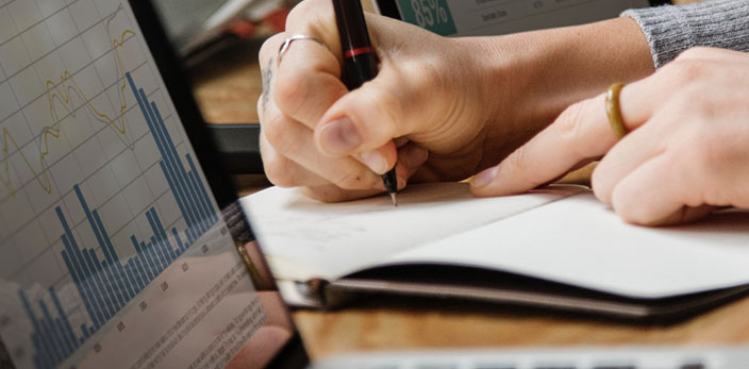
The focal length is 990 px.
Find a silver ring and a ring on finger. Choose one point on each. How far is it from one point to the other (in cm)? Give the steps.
Silver ring: at (294, 39), depth ≈ 40.0 cm
Ring on finger: at (615, 111), depth ≈ 35.4 cm
Offset in the image plane ≈ 12.2 cm
Depth offset = 40.0 − 35.4 = 4.6 cm
Total distance = √(offset in the image plane² + depth offset²) = √(12.2² + 4.6²) = 13.0 cm
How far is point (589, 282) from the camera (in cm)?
30.1
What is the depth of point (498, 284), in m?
0.313
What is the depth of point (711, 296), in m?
0.300
